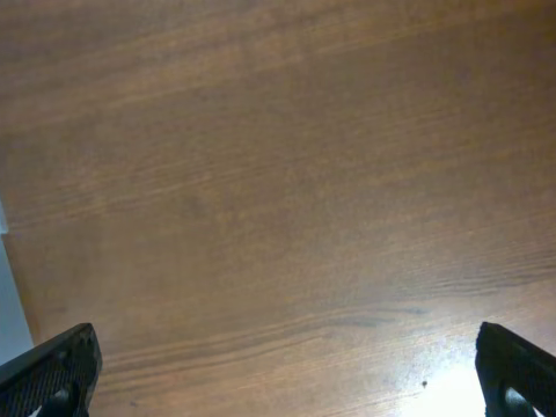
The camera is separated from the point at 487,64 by 38.7 centimeters.
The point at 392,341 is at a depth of 36.8 centimeters.
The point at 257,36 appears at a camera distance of 38.7 centimeters.
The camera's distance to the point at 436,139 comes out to 38.2 centimeters.
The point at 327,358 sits 36.6 centimeters from the camera.
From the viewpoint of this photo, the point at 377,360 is 36.7 centimeters away.
